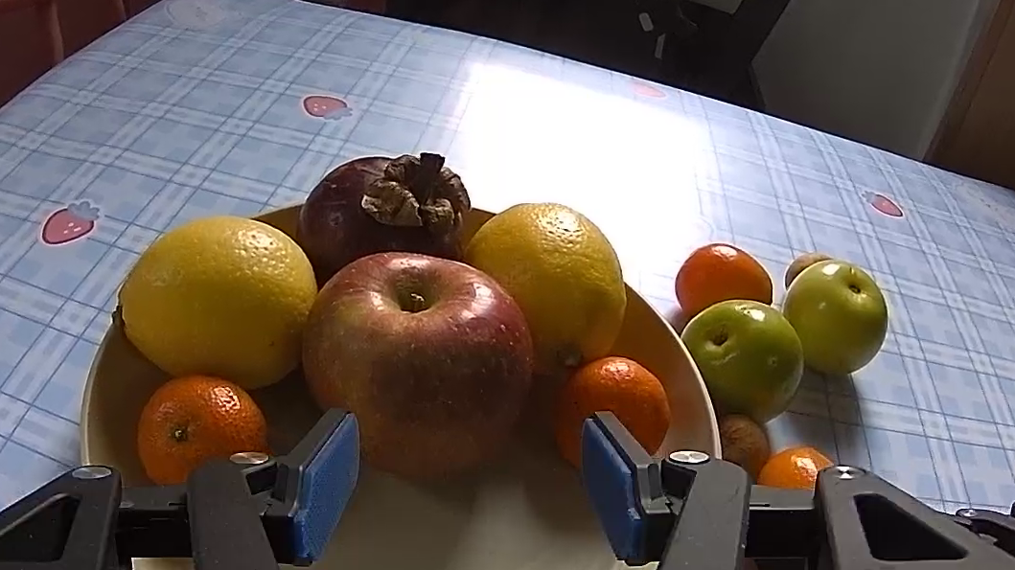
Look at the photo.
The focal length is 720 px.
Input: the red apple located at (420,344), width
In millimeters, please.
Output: Best guess: 60 mm.
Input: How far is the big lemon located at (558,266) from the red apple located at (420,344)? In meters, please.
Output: My estimate is 0.061 m.
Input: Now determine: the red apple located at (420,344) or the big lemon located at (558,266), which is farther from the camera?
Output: It would be the big lemon.
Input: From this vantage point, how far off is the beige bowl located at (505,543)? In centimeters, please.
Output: Looks like 19.0 cm.
